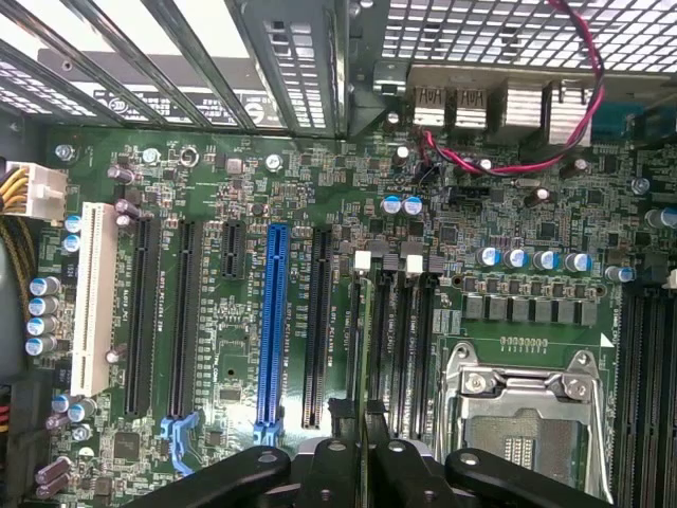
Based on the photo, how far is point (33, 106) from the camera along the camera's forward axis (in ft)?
0.576

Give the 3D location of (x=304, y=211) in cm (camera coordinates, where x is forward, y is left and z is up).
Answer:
(19.5, 1.6, 2.2)

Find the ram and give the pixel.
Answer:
[363, 389]

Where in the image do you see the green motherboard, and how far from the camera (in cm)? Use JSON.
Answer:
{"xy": [318, 191], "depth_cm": 19.5}

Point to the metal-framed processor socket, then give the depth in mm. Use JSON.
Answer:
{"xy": [524, 413], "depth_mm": 189}

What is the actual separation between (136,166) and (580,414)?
0.234 m

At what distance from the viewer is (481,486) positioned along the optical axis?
0.088 metres

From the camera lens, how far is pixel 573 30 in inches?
5.15

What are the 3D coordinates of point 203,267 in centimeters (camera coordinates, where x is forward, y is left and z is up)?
(19.5, 6.3, -0.4)

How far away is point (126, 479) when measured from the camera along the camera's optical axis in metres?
0.194

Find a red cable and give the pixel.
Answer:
[571, 137]

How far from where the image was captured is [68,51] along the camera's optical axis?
127 mm

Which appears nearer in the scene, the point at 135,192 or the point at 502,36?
the point at 502,36

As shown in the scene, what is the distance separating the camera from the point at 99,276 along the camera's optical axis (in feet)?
0.605

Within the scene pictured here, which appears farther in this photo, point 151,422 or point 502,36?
point 151,422

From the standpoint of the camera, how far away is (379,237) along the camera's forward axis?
0.194m

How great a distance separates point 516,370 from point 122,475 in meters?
0.191

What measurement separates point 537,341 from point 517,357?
1.2 centimetres

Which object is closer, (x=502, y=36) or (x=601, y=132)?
(x=502, y=36)

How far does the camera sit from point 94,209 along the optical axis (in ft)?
0.601

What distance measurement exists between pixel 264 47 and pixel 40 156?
147 mm
